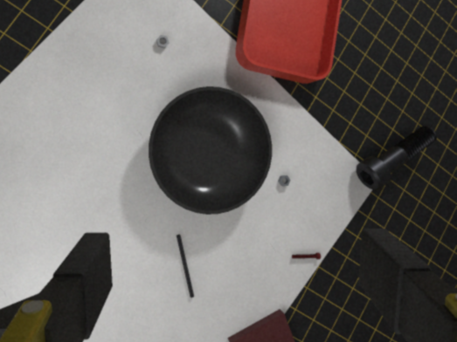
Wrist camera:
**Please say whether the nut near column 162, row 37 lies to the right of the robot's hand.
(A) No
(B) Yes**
(A) No

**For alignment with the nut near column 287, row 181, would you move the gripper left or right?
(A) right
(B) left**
(A) right

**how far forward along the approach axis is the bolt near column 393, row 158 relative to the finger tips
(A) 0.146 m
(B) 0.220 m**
(B) 0.220 m

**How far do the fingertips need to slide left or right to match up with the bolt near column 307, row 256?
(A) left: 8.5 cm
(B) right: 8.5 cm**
(B) right: 8.5 cm

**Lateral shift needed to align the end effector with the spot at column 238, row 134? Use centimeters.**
right: 1.9 cm

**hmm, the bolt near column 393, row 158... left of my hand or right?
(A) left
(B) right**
(B) right

